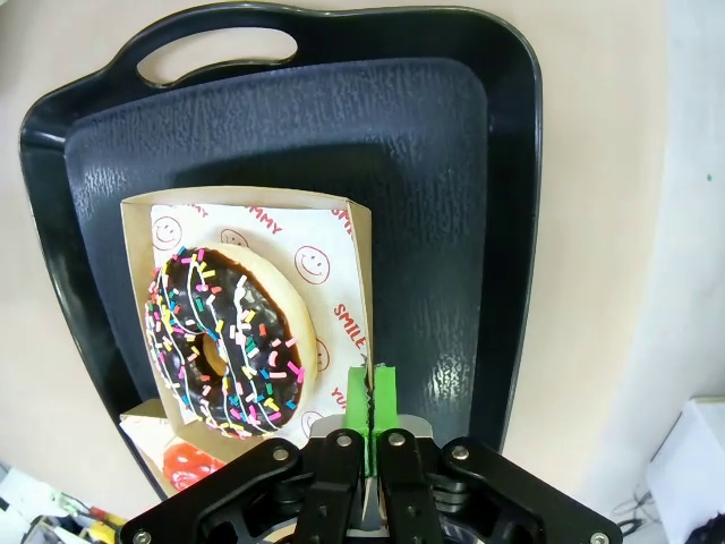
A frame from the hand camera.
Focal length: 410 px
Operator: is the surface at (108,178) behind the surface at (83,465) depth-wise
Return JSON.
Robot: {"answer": false}
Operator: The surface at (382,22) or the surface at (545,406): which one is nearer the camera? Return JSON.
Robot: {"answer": "surface at (382,22)"}
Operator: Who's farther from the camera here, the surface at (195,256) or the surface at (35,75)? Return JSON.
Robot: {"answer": "surface at (35,75)"}
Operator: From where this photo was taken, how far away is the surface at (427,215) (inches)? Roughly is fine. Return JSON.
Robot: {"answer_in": 8}
